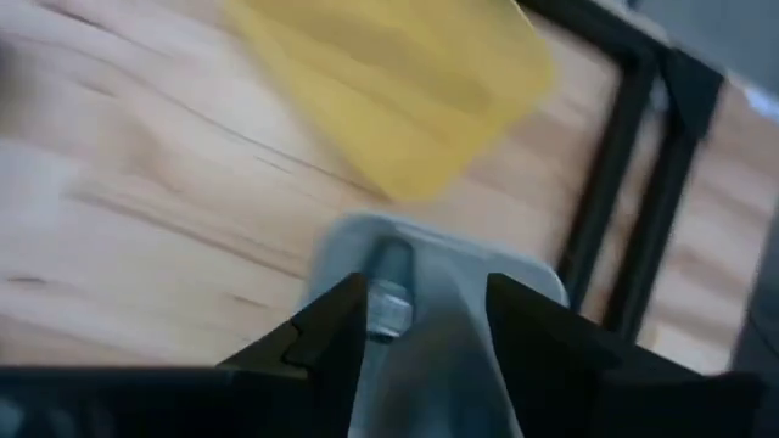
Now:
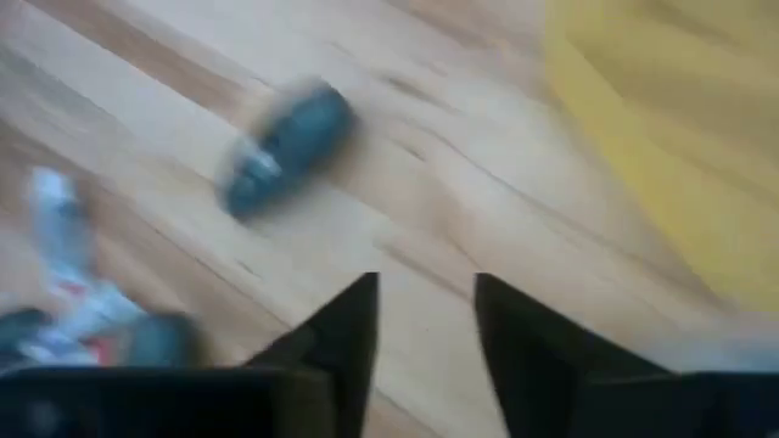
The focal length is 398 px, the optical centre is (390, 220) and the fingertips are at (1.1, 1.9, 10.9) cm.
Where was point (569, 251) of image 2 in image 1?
[271, 174]
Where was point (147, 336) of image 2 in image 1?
out of view
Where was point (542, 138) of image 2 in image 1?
[232, 69]
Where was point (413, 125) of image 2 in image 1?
[87, 55]
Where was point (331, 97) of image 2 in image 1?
out of view
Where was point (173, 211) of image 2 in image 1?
out of view
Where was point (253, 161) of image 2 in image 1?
out of view
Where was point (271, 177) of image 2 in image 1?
out of view
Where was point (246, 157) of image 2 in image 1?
out of view
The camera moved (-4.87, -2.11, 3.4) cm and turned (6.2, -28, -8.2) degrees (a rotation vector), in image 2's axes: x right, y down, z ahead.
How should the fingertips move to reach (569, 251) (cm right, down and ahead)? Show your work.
In image 1: (271, 174)
Lens distortion: small
With the camera's turn undone = (271, 174) rotated by (-6.2, 28, 8.2) degrees = (474, 216)
Parallax in x = 474 - 569 = -95 px
Pixels from centre = 474 - 390 = 84 px
Depth = (focal length * move right - pixels from centre * move ahead) / parallax = (398 * (-4.87) - 84 * 3.4) / (-95) = (-1938.26 - 285.6) / (-95) = -2223.86 / (-95) = 23.4 cm
Right of the camera = (x - centre x) * depth / focal length = (569 - 390) * 23.4 / 398 = 10.5 cm
Down from the camera = (y - centre y) * depth / focal length = (251 - 220) * 23.4 / 398 = 1.8 cm
From the fingertips = (right, down, depth) - fingertips = (10.5, 1.8, 23.4) - (1.1, 1.9, 10.9) = (9.4, -0.1, 12.5) cm
Would closing now pinch that exact spot? no
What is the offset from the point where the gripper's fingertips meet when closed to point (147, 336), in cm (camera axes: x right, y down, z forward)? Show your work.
In image 1: out of view, so can't triangulate
Depth by eye ~ 25.2 cm
Right of the camera = (x - centre x) * depth / focal length = (147 - 390) * 25.2 / 398 = -15.4 cm
Down from the camera = (y - centre y) * depth / focal length = (336 - 220) * 25.2 / 398 = 7.3 cm
From the fingertips = (right, down, depth) - fingertips = (-15.4, 7.3, 25.2) - (1.1, 1.9, 10.9) = (-16.5, 5.4, 14.3) cm
Would closing now pinch that exact spot? no
